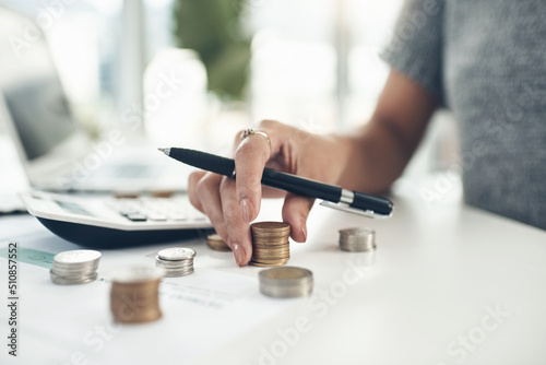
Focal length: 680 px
Grasp planning: width of the black pen at <292, 185>? Use centimeters.

0.9 cm

Grasp planning: width of the small pile of coins at <135, 294>? Use centimeters.

2.1 cm

I'm curious how long the pen clip at <353, 210> is. Use centimeters.

4.4 cm

The gold coin at <270, 228>: how long? Use centimeters.

2.2 cm

I'm trying to tell which is farther from the camera, the small pile of coins at <135, 294> or the gold coin at <270, 228>.

the gold coin

depth from camera for the black pen at <292, 185>
Use centimeters.

39.9 cm

